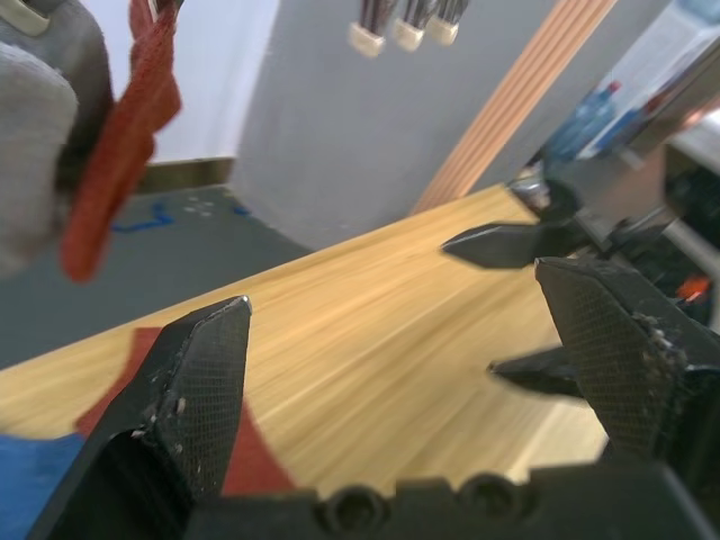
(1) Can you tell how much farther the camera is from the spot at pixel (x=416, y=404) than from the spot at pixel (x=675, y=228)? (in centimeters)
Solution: 16.5 centimeters
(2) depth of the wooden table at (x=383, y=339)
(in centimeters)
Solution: 36.4 centimeters
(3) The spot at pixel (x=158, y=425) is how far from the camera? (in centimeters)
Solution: 6.1 centimeters
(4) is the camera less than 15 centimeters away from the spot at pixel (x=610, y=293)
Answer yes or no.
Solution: Yes
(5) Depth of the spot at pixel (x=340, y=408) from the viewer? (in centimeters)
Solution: 30.9 centimeters
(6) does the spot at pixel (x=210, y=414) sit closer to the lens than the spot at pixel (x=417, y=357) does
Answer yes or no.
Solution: Yes
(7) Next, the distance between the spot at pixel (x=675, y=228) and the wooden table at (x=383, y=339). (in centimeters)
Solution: 22.8 centimeters
